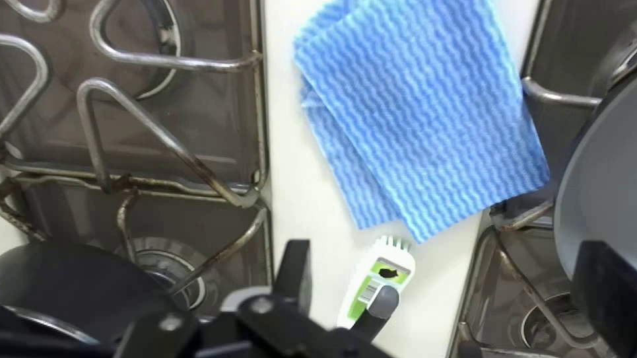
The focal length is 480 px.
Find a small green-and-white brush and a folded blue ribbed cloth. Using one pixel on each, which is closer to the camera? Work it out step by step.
Small green-and-white brush: pixel (375, 282), depth ≈ 37.4 cm
Folded blue ribbed cloth: pixel (424, 112), depth ≈ 33.1 cm
Depths: 33.1 < 37.4
Closer: folded blue ribbed cloth
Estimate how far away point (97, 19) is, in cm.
32.1
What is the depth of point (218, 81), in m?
0.342
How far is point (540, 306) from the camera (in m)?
0.418
